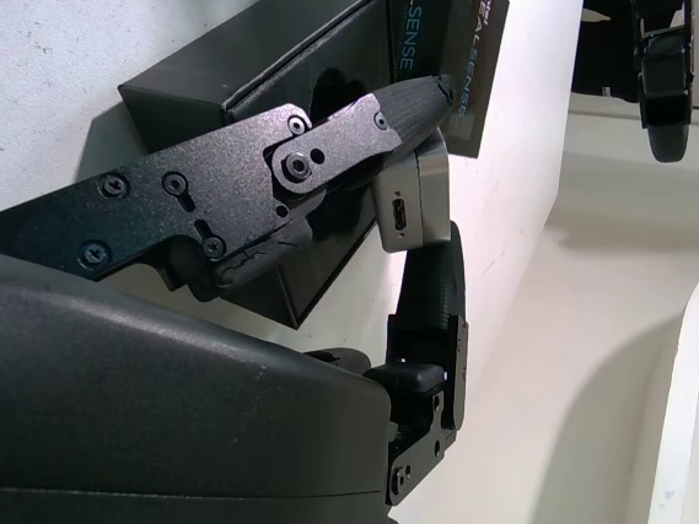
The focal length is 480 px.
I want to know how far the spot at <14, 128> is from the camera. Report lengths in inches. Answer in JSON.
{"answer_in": 4.4}
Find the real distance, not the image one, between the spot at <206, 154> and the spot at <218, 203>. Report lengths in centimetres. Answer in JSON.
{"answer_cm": 0.9}
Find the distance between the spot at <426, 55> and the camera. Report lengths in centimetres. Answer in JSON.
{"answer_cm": 21.7}
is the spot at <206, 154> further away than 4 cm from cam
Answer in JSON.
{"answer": true}
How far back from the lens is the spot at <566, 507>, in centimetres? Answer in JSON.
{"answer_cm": 88.4}
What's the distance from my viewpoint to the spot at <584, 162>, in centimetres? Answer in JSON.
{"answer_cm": 123.7}
